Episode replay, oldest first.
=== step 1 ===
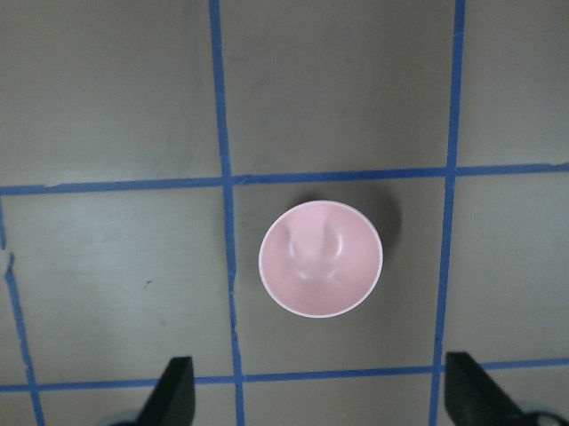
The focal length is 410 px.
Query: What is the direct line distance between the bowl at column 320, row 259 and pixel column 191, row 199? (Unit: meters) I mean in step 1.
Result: about 0.153 m
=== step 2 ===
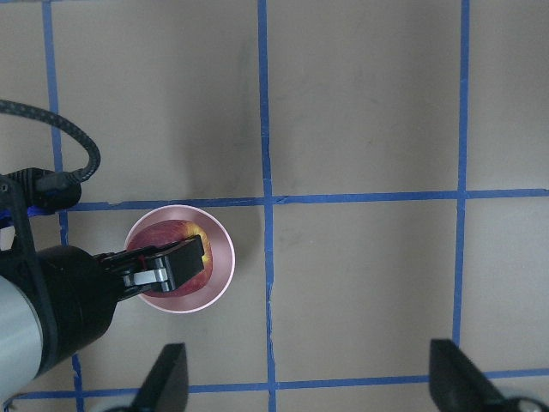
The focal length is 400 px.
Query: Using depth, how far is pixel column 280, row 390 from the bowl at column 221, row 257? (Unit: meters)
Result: about 0.199 m
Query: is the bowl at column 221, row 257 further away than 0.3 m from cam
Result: yes
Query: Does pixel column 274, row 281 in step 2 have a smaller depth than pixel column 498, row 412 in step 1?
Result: no
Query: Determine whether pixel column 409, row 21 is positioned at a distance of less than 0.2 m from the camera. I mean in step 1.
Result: no
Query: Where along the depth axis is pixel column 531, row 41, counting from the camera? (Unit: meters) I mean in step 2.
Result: about 0.463 m
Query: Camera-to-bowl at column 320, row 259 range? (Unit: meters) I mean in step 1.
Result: about 0.453 m
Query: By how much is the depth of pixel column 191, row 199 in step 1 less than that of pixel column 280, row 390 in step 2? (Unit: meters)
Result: 0.075 m
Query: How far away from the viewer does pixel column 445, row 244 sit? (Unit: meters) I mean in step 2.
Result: about 0.491 m
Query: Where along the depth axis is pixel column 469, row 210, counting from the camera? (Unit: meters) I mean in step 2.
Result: about 0.487 m
